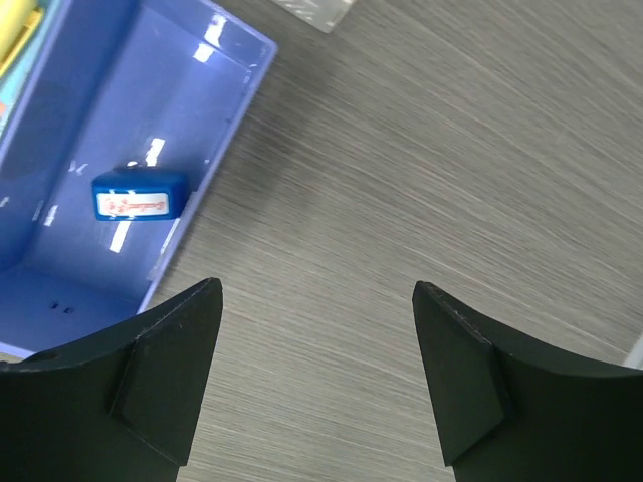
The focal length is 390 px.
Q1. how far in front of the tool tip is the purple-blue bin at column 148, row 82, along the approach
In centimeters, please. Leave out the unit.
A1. 12.5

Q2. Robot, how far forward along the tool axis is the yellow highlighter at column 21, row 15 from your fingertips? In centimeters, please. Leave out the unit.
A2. 11.3

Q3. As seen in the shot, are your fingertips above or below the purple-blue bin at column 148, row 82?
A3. Below

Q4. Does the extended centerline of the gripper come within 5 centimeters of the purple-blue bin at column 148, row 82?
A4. No

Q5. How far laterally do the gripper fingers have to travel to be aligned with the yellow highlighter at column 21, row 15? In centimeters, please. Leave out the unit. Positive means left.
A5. 13.7

